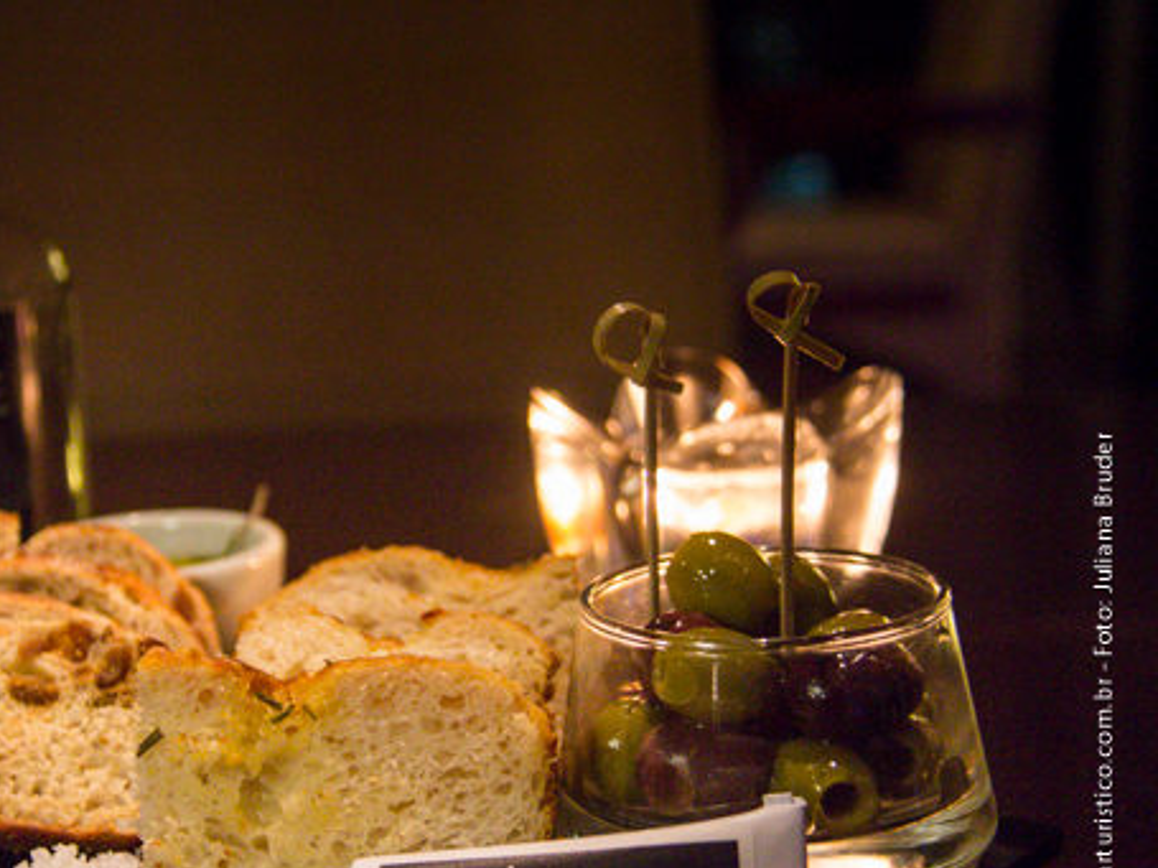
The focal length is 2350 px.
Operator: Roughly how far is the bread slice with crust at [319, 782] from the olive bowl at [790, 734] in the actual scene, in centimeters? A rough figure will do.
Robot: It's about 10 centimeters.
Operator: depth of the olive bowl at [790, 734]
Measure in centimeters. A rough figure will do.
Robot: Estimated at 47 centimeters.
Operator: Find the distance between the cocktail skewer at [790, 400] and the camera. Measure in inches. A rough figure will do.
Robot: Looks like 19 inches.
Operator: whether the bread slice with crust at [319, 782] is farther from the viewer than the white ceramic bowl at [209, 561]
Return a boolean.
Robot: False
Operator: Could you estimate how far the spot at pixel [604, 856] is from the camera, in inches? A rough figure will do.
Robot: That's 18 inches.
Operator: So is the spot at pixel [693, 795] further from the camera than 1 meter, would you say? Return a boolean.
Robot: False
